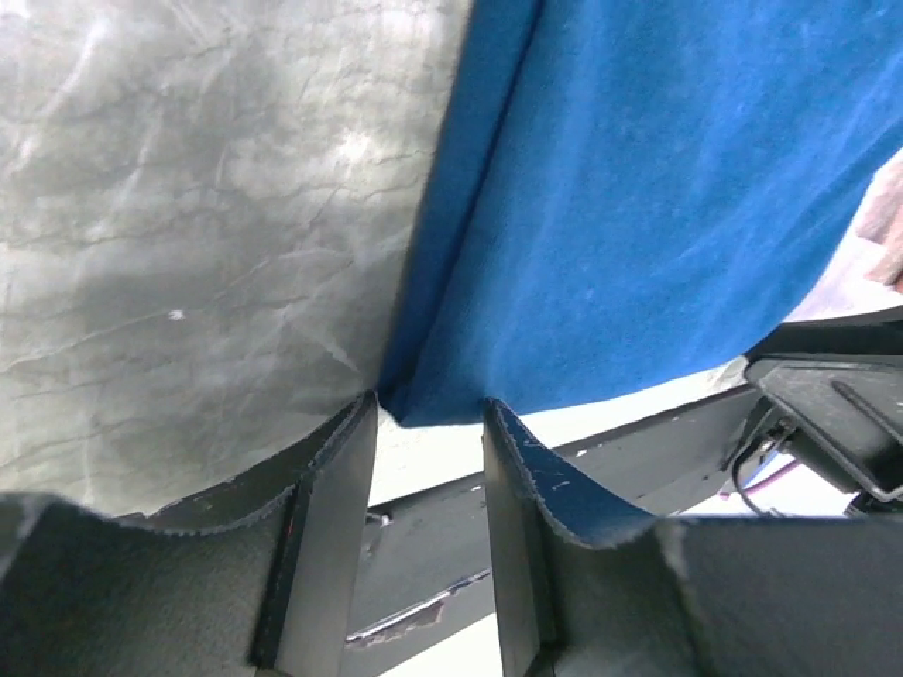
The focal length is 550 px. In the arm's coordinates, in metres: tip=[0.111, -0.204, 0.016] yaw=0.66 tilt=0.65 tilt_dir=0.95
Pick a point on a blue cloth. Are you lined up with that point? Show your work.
Blue cloth: at (653, 169)
Spot straight below the gripper: (427, 407)
Error right in the picture ~ 0.074 m
Error up in the picture ~ 0.050 m
Picture right, in the arm's axes = (cos(yaw), sin(yaw)) = (cos(0.66), sin(0.66)) = (0.790, 0.613)
Picture up, in the arm's axes = (-sin(yaw), cos(yaw)) = (-0.613, 0.790)
Move = error right * picture right + error up * picture up = 0.074 * (0.790, 0.613) + 0.050 * (-0.613, 0.790) = (0.028, 0.085) m
Goal = tip + move = (0.111, -0.204) + (0.028, 0.085) = (0.139, -0.119) m
Length of the move = sqrt(0.028**2 + 0.085**2) = 0.089 m
Lined up (within 0.02 m)? 0.089 >= 0.02, so no
